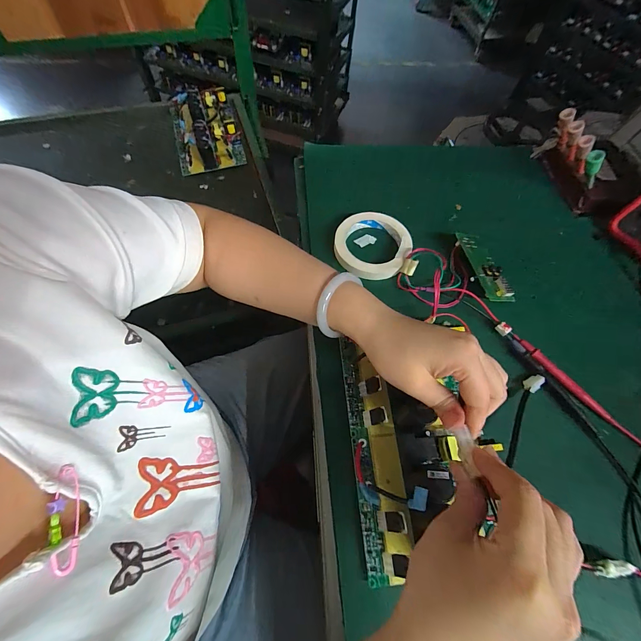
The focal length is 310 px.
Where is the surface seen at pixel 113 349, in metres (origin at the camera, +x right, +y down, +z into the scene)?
(-0.148, 0.020, 0.225)

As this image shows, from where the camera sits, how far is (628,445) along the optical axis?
32.8 cm

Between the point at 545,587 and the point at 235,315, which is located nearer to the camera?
the point at 545,587

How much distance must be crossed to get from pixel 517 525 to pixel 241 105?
0.934 metres

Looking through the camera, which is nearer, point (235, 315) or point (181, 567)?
point (181, 567)

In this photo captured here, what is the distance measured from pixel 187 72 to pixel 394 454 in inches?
71.86

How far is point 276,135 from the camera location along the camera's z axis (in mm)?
1522

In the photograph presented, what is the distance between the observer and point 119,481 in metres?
0.232

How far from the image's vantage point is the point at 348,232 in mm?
436

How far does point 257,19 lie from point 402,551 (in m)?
1.613

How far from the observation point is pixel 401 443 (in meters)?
0.311

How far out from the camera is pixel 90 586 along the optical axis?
187mm

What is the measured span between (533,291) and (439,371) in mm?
266

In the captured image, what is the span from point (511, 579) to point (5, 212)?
1.097 feet

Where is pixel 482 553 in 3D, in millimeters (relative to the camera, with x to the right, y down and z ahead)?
(88, 127, 171)

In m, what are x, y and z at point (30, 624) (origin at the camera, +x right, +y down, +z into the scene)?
(-0.146, 0.153, 0.158)

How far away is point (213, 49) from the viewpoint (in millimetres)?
1335

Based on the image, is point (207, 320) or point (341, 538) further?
point (207, 320)

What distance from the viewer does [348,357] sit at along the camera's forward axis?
35.4cm

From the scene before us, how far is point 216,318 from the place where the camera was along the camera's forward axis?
670mm

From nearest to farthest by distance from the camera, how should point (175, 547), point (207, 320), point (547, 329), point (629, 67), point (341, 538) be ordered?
1. point (175, 547)
2. point (341, 538)
3. point (547, 329)
4. point (207, 320)
5. point (629, 67)

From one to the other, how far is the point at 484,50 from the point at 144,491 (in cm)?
291.6

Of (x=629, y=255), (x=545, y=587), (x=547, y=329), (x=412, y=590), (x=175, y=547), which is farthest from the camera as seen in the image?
(x=629, y=255)
